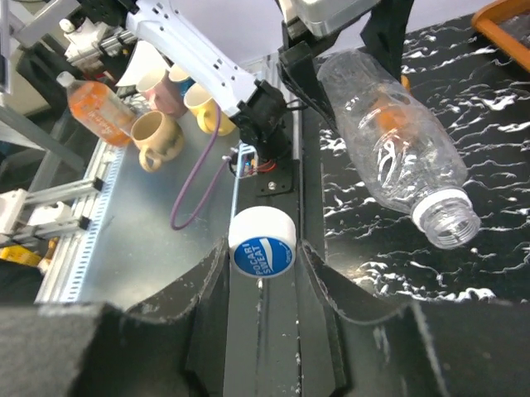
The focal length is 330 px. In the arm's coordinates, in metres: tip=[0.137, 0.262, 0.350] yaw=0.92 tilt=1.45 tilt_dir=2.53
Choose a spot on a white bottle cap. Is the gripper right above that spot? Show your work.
White bottle cap: pixel (262, 231)
Going straight down, the gripper lands at: (264, 244)
Gap right in the image ≈ 0.006 m
Gap up in the image ≈ -0.004 m
Image right, in the arm's axes = (cos(yaw), sin(yaw)) = (cos(0.92), sin(0.92)) = (0.606, 0.796)
Image up, in the arm's axes = (-sin(yaw), cos(yaw)) = (-0.796, 0.606)
Move = gap right × image right + gap up × image up = 0.006 × (0.606, 0.796) + (-0.004) × (-0.796, 0.606) = (0.007, 0.002) m
Goal = tip + move = (0.137, 0.262) + (0.007, 0.002) = (0.144, 0.264) m
Length of the move = √(0.007² + 0.002²) = 0.007 m
Lined up (within 0.02 m)? 0.007 < 0.02, so yes
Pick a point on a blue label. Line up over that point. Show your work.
Blue label: pixel (262, 256)
Going straight down, the gripper lands at: (264, 244)
Gap right in the image ≈ 0.002 m
Gap up in the image ≈ -0.011 m
Image right, in the arm's axes = (cos(yaw), sin(yaw)) = (cos(0.92), sin(0.92)) = (0.606, 0.796)
Image up, in the arm's axes = (-sin(yaw), cos(yaw)) = (-0.796, 0.606)
Move = gap right × image right + gap up × image up = 0.002 × (0.606, 0.796) + (-0.011) × (-0.796, 0.606) = (0.010, -0.005) m
Goal = tip + move = (0.137, 0.262) + (0.010, -0.005) = (0.147, 0.257) m
Length of the move = √(0.010² + (-0.005)²) = 0.011 m
Lined up to begin with (within 0.02 m)? 0.011 < 0.02, so yes
